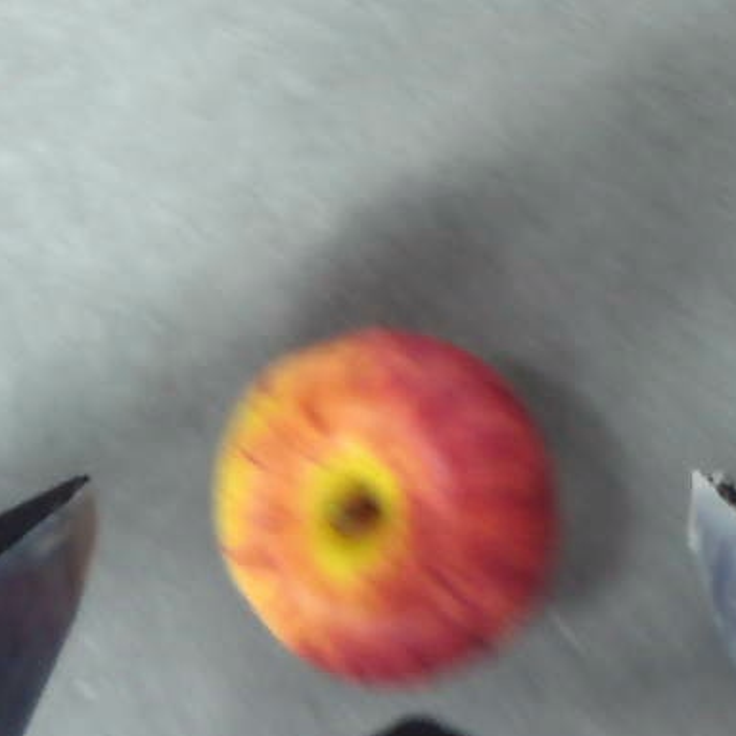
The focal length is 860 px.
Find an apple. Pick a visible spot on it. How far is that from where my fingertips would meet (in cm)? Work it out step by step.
Where the fingertips would meet: pixel (405, 499), depth ≈ 13.4 cm
Apple: pixel (388, 508), depth ≈ 16.6 cm
Ahead = object depth − fingertip depth = 16.6 − 13.4 = 3.2 cm
Right of the fingertips ≈ -0.3 cm
Down from the fingertips ≈ 0.8 cm
Total distance = √(ahead² + right² + down²) = √(3.2² + (-0.3)² + 0.8²) = 3.3 cm
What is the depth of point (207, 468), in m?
0.24
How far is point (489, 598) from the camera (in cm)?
16.4
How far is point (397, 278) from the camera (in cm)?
24.1
